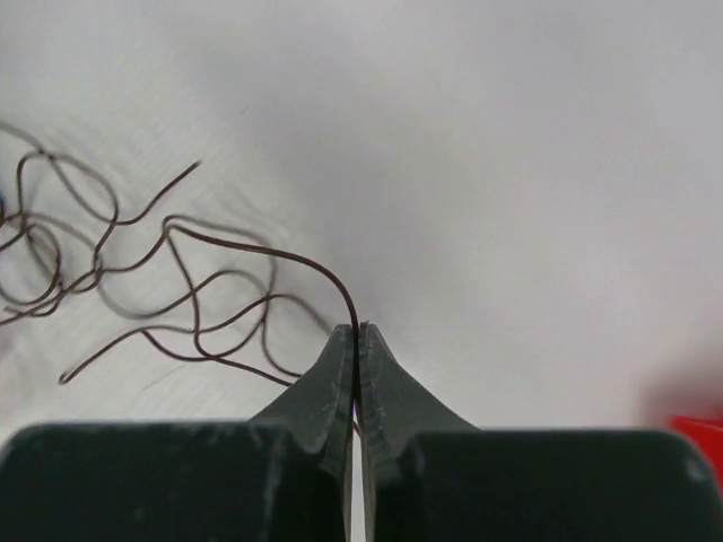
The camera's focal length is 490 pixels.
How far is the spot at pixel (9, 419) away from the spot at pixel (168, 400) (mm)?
~73mm
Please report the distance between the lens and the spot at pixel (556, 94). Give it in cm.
~23.2cm
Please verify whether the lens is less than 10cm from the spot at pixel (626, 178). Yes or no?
no
